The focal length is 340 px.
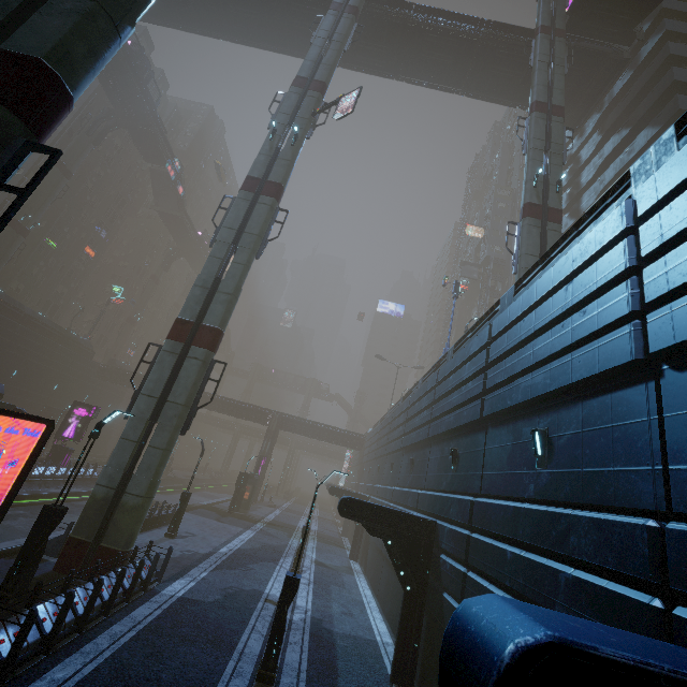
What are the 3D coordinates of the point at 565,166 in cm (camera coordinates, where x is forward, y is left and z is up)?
(3578, -2309, 1839)

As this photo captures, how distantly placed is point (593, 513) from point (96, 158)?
2705 inches

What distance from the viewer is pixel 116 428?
186ft

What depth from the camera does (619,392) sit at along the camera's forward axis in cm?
607

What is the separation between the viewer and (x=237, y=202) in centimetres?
1819

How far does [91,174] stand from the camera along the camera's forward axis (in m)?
50.5

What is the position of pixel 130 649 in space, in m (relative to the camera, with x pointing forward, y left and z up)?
(9.05, 5.61, -8.07)

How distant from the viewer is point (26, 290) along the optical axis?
46031 mm

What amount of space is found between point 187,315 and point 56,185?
133 ft

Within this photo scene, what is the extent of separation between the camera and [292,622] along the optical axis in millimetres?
13469

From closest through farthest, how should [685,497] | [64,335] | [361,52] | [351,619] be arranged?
[685,497], [351,619], [361,52], [64,335]

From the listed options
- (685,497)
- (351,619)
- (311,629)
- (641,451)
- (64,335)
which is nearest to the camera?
(685,497)

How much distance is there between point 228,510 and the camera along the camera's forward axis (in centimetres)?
3503

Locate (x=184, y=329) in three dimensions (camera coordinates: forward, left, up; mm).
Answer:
(15383, 7139, 649)

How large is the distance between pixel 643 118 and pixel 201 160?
7936 cm

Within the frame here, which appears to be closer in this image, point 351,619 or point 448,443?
point 448,443

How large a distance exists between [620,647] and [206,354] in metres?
15.4

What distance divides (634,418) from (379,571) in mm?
19246

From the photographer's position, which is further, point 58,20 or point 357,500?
point 357,500

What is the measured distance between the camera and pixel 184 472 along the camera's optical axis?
62188mm

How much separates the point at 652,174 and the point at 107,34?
431 inches

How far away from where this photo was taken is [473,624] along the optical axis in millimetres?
1722
